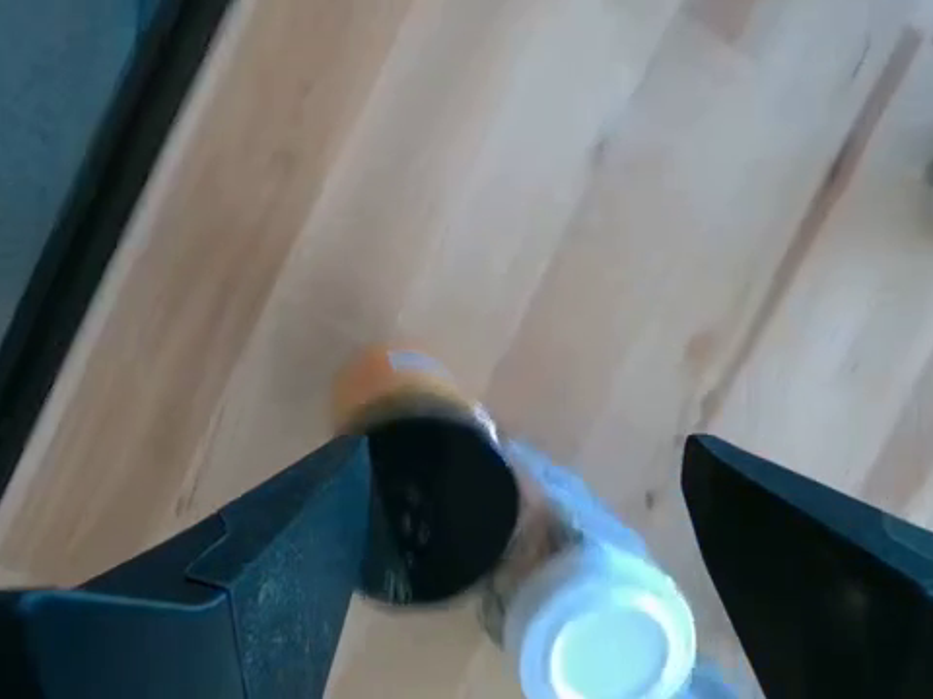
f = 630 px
So in this shot, is the dark-lidded jar at <428, 507> right or left of the white-lidded jar at <617, 632>?
left
To get to the white-lidded jar at <617, 632>, does the dark-lidded jar at <428, 507> need to travel up or down in the frame?
down
